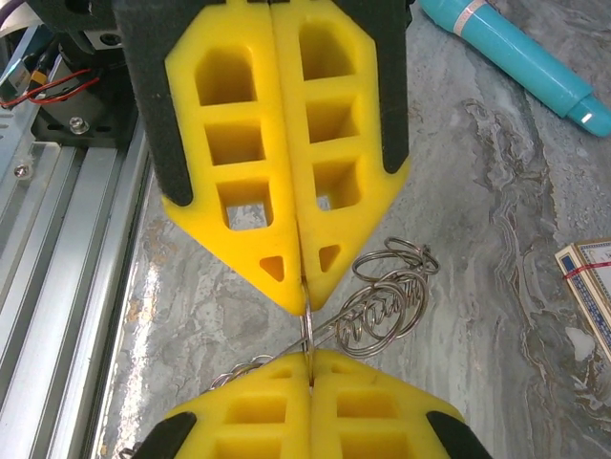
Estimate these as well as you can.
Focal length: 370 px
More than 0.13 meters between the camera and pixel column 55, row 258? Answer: Yes
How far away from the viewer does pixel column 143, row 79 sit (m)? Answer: Roughly 0.064 meters from the viewpoint.
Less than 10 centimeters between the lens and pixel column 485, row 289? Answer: No
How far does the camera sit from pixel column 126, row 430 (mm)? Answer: Roughly 195 millimeters from the viewpoint.
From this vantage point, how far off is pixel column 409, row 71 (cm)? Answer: Roughly 36.2 centimeters.
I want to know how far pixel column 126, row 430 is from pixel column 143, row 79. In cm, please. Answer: The distance is about 19.7 centimeters.
